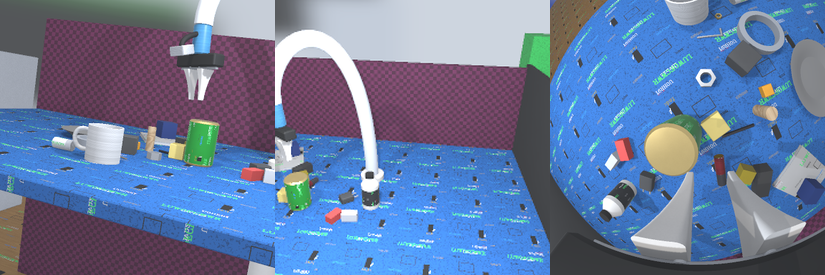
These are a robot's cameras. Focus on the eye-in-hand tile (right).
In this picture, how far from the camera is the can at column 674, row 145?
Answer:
Around 16.2 cm
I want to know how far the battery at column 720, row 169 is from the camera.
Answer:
Around 25.9 cm
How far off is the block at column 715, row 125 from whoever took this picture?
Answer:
Around 22.0 cm
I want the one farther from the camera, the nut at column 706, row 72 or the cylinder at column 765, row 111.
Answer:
The nut
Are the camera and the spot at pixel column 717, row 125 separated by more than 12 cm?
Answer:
Yep
